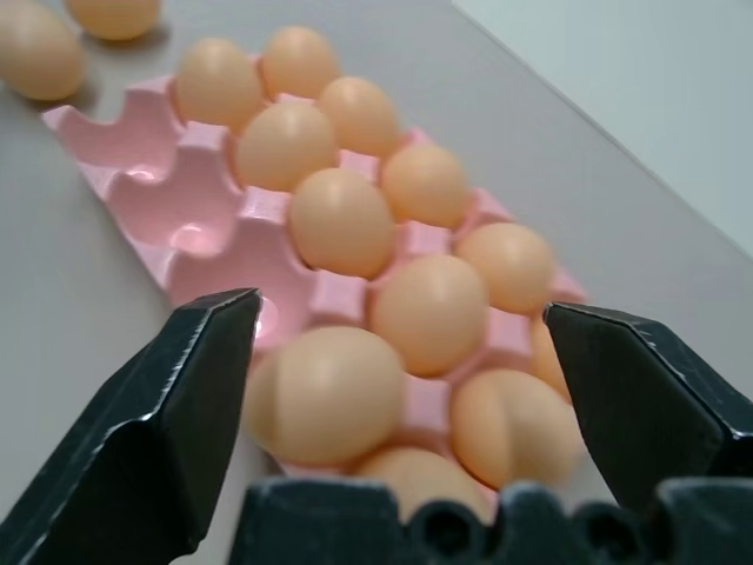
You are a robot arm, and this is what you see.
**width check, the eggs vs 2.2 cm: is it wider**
yes

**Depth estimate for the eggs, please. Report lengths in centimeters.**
It's roughly 16.5 cm from the lens.

